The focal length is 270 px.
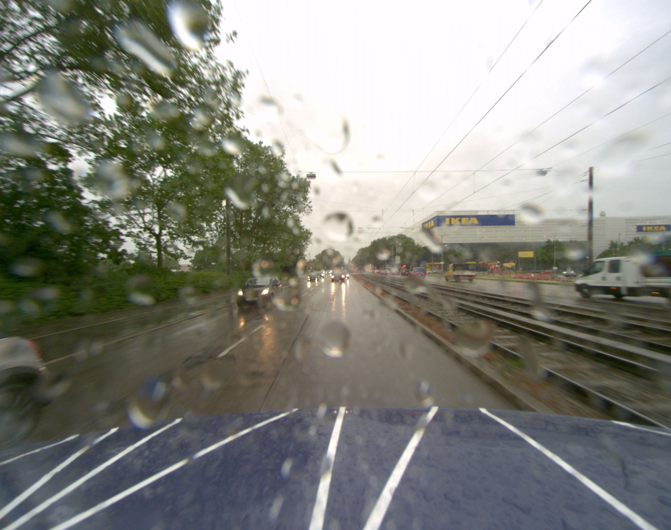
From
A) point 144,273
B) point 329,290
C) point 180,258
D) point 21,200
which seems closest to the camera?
point 21,200

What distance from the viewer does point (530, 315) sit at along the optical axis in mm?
9490

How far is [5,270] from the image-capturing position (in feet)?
31.8

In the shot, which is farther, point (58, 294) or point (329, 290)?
point (329, 290)

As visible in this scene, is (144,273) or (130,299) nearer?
(130,299)

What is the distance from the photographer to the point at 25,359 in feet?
9.44

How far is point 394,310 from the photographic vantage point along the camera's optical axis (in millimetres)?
9831

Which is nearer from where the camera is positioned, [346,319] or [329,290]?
[346,319]

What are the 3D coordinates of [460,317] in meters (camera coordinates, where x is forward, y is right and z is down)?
(9.65, 4.52, 1.90)

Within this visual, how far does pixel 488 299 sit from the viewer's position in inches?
553

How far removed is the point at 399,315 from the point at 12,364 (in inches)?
316

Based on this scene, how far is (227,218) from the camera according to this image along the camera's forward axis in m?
31.1

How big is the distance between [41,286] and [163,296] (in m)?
5.13

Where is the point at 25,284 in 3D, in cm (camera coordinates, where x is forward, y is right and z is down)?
(982, -1074, 70)

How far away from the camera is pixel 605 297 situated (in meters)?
14.7

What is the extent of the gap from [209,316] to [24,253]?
6.30m

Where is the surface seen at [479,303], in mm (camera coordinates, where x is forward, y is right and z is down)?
(12060, 6513, 1744)

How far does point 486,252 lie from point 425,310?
5115 cm

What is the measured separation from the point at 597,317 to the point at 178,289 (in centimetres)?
1929

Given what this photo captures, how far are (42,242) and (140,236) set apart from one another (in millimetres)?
9811

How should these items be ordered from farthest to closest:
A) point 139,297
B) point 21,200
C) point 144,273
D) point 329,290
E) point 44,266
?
point 329,290 → point 144,273 → point 139,297 → point 44,266 → point 21,200

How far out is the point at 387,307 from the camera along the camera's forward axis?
1114 centimetres

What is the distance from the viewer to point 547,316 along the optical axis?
947 cm
